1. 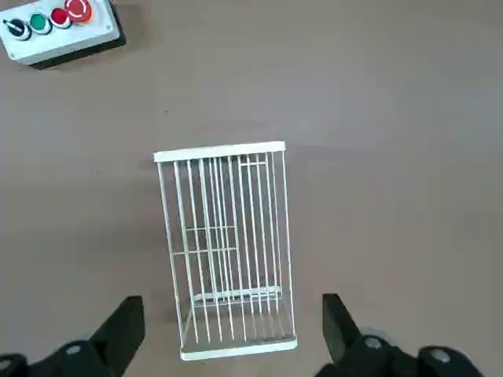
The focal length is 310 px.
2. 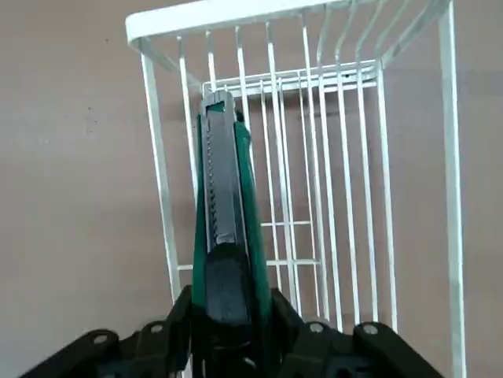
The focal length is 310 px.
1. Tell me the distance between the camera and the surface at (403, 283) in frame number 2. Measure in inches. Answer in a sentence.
The surface at (403, 283) in frame number 2 lies at roughly 13.1 in from the camera.
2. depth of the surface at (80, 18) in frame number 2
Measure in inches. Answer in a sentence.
The camera is separated from the surface at (80, 18) in frame number 2 by 13.9 in.
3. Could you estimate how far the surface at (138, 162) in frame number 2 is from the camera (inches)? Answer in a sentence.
From where the picture was taken, the surface at (138, 162) in frame number 2 is about 14.2 in away.
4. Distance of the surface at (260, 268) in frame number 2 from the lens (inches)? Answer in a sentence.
The surface at (260, 268) in frame number 2 is at a depth of 5.2 in.
